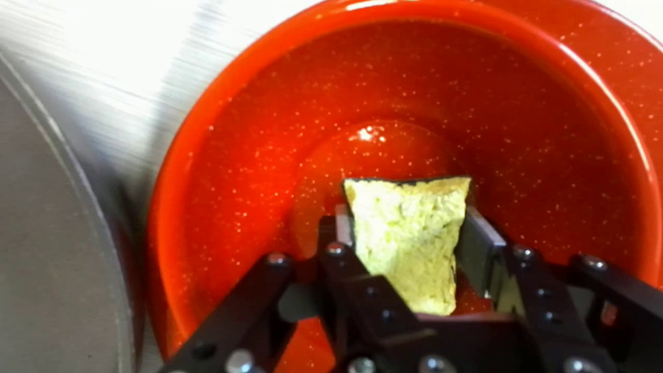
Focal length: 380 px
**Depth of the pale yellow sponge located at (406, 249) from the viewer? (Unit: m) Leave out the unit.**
0.156

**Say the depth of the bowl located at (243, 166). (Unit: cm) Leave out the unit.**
15.6

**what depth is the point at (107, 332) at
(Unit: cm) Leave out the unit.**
20.9

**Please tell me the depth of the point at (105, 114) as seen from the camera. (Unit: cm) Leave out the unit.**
19.0

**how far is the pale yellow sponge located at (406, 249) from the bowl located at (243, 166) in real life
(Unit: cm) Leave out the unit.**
7.5

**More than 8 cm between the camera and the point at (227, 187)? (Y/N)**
Y

